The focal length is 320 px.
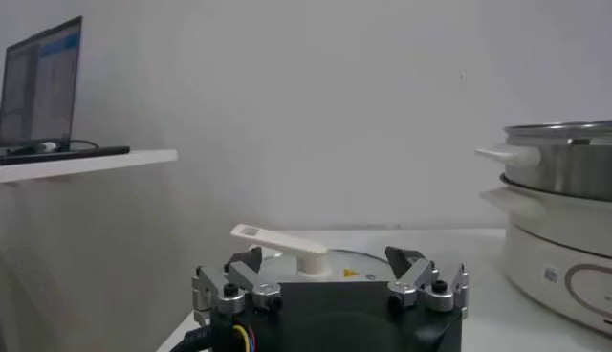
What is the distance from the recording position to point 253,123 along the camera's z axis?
2.451 ft

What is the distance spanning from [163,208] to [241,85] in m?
0.390

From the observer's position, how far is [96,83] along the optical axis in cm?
81.9

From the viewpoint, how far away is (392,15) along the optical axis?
2.114 feet

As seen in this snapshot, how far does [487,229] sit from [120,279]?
98.2 cm

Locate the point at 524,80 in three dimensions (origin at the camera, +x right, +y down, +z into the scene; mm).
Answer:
(428, -195, 618)

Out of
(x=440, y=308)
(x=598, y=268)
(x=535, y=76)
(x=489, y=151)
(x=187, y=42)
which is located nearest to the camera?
(x=440, y=308)

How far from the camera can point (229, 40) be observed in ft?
2.375

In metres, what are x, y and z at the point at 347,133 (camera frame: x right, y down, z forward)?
(0.086, -0.102, 0.707)

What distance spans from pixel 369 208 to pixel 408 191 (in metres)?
0.095

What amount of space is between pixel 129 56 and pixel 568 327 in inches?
38.68

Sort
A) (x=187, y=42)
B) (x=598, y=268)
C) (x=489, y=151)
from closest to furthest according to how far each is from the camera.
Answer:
(x=598, y=268) → (x=489, y=151) → (x=187, y=42)

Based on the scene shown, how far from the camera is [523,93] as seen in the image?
2.040 feet

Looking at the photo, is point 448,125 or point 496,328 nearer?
point 496,328

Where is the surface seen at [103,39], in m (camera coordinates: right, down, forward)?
(-0.523, -0.354, 0.792)

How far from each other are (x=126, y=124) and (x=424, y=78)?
74.2 centimetres

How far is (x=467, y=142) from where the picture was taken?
65.9 centimetres

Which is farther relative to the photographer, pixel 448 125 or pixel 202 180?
pixel 202 180

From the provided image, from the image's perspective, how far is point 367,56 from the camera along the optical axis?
2.195 feet

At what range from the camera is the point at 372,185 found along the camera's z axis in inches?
28.16

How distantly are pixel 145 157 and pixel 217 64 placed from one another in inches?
13.92

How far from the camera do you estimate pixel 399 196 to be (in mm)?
707

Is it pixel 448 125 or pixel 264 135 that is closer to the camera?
pixel 448 125
